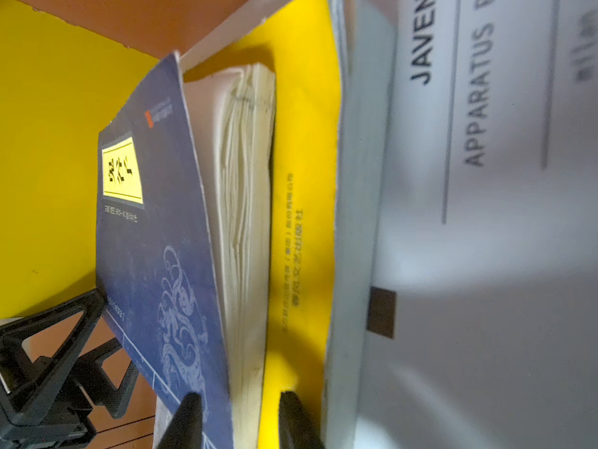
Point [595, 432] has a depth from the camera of 3 in.
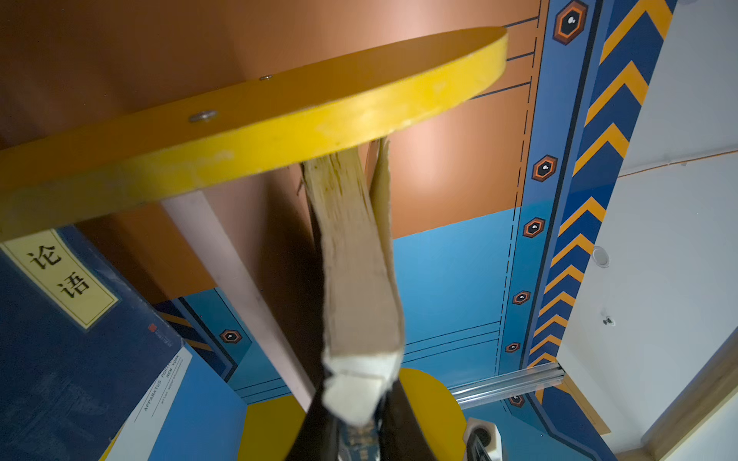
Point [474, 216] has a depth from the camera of 19 in.
